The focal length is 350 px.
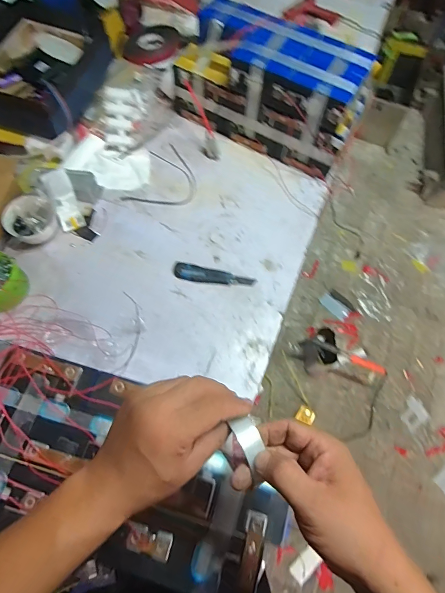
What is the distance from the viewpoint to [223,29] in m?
0.84

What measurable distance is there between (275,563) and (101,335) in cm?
103.4

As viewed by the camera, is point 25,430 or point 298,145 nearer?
point 25,430

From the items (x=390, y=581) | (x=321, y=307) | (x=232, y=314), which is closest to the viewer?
(x=390, y=581)

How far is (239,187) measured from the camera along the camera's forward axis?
3.052 feet

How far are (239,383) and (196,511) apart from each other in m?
0.30

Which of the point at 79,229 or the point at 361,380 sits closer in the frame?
the point at 79,229

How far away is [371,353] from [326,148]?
962 mm

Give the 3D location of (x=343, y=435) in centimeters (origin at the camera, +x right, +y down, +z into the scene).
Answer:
(48.4, 55.3, 138.6)

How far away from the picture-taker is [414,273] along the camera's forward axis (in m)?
1.66

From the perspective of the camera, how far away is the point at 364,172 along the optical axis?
1853 mm

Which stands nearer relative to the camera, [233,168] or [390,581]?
[390,581]

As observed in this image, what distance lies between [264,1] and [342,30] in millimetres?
296

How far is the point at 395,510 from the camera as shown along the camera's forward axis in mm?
1275

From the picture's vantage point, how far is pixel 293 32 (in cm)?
83.1

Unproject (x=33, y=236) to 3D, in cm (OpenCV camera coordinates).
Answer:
(-44.3, -14.0, 81.6)

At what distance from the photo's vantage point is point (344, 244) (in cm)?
172.5

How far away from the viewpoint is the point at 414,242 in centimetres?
171.9

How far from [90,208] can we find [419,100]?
6.665ft

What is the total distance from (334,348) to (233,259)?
0.68m

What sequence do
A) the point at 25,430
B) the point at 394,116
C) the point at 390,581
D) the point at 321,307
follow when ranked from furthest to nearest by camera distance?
the point at 394,116 > the point at 321,307 > the point at 25,430 > the point at 390,581

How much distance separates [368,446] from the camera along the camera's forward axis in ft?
4.44

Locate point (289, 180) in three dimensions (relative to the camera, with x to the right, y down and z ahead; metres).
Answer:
(0.179, -0.311, 0.932)
